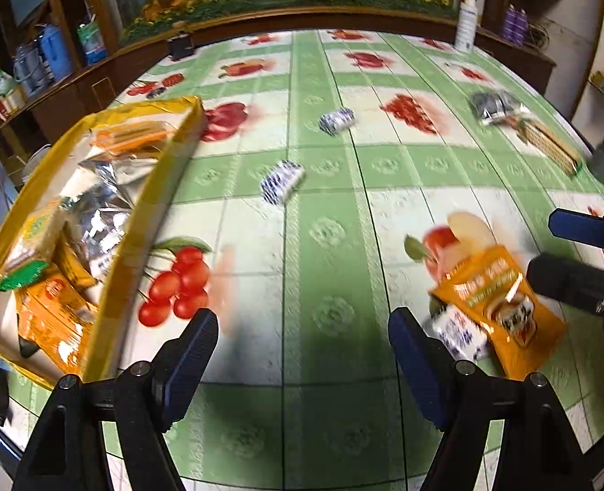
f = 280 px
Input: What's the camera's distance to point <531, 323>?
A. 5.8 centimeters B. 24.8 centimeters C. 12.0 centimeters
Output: C.
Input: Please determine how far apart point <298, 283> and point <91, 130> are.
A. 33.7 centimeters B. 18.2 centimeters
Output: A.
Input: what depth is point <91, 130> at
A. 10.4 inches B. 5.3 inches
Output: A.
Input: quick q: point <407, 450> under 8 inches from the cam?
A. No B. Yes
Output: B.
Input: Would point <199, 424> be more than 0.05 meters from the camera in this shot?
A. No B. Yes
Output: B.
